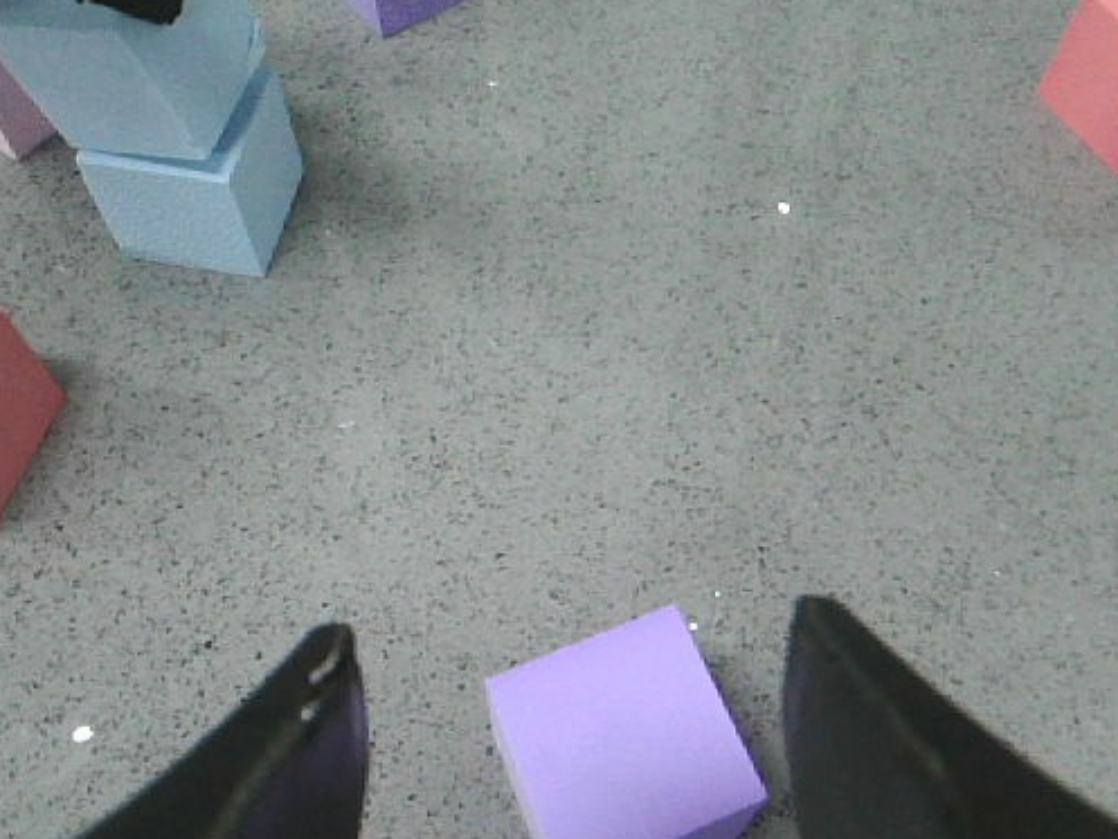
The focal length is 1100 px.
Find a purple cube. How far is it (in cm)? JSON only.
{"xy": [624, 754], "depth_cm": 30.7}
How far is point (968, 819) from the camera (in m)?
0.074
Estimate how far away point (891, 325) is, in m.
0.457
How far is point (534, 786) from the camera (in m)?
0.302
